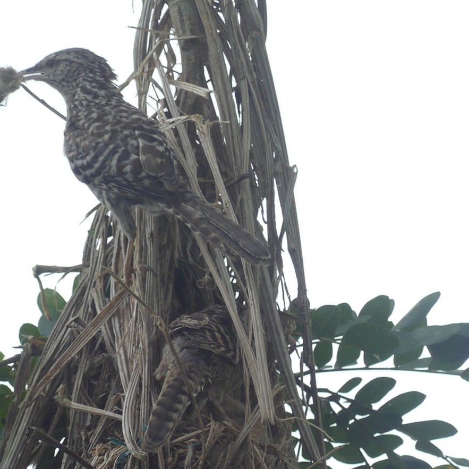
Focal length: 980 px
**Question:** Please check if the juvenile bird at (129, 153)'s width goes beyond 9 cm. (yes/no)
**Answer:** no

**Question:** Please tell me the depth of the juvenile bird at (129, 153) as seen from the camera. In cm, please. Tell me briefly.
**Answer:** From where the picture was taken, the juvenile bird at (129, 153) is about 54.7 cm away.

